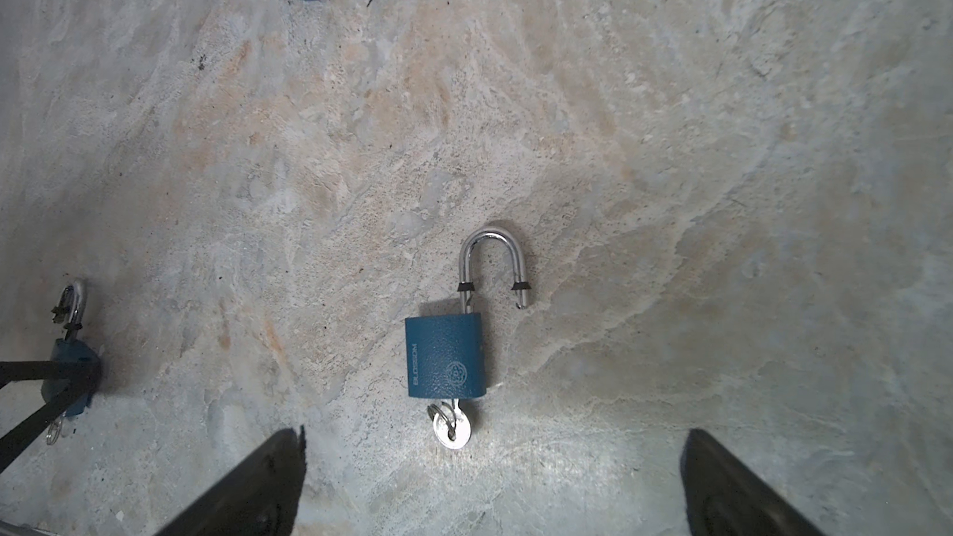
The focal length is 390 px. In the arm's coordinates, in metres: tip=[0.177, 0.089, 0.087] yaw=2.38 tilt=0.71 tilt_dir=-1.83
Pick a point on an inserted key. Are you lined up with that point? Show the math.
Inserted key: at (452, 428)
Where the gripper would land if it went straight down: (551, 380)
Error right in the picture: about -0.044 m
Error up in the picture: about -0.021 m
Picture right, in the arm's axes = (cos(yaw), sin(yaw)) = (cos(2.38), sin(2.38)) = (-0.724, 0.690)
Picture up, in the arm's axes = (-sin(yaw), cos(yaw)) = (-0.690, -0.724)
Move = error right * picture right + error up * picture up = -0.044 * (-0.724, 0.690) + (-0.021) * (-0.690, -0.724) = (0.046, -0.015) m
Goal = tip + move = (0.177, 0.089) + (0.046, -0.015) = (0.223, 0.074) m
Length of the move = sqrt(0.046^2 + (-0.015)^2) = 0.048 m
Lined up (within 0.02 m)? 0.048 >= 0.02, so no
